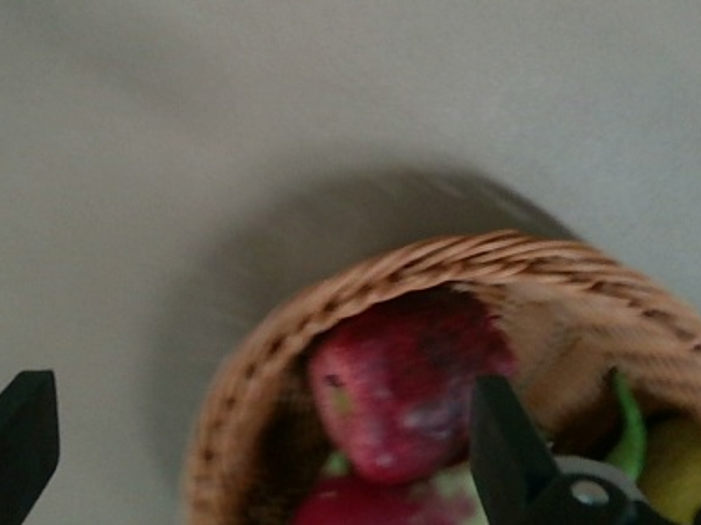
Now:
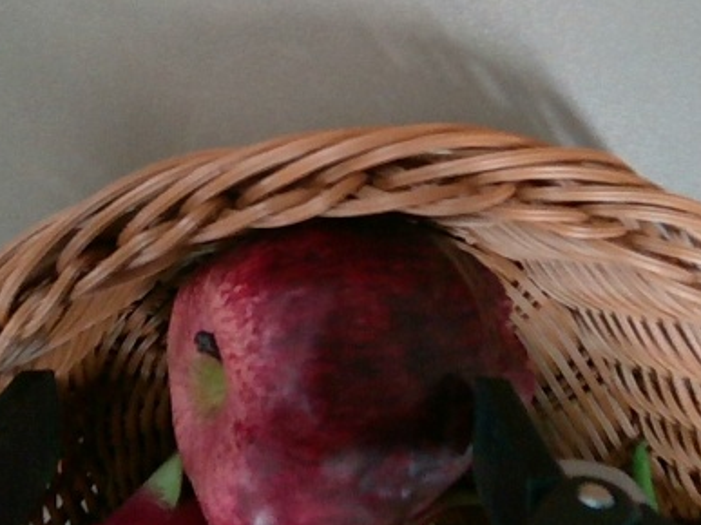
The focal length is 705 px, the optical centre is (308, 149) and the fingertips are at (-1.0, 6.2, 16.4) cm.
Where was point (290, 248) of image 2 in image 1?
[361, 323]
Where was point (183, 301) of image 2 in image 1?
[313, 362]
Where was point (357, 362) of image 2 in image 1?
[406, 369]
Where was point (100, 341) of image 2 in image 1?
[276, 398]
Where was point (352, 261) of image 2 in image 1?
[391, 321]
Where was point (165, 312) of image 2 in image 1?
[302, 371]
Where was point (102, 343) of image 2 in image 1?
[277, 399]
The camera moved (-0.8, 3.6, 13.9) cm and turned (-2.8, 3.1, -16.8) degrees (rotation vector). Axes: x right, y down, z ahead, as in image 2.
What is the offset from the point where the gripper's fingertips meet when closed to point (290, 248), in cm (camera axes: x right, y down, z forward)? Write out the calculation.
Match in image 1: (361, 323)
Lens distortion: small
Corrected for the turn = (361, 323) rotated by (2.8, -3.1, 16.8) degrees = (276, 289)
Parallax in y = 289 - 248 = 41 px
Pixels from centre = 289 - 149 = 140 px
Depth = (focal length × move down - pixels from centre × move ahead) / parallax = (705 × 3.6 - 140 × 13.9) / 41 = (2538 - 1946) / 41 = 592 / 41 = 14.4 cm
Right of the camera = (x - centre x) × depth / focal length = (290 - 308) × 14.4 / 705 = -0.4 cm
Down from the camera = (y - centre y) × depth / focal length = (248 - 149) × 14.4 / 705 = 2.0 cm
From the fingertips = (right, down, depth) - fingertips = (-0.4, 2.0, 14.4) - (-1.0, 6.2, 16.4) = (0.6, -4.2, -2.0) cm
If I closed now, would that point be between the fingertips? no
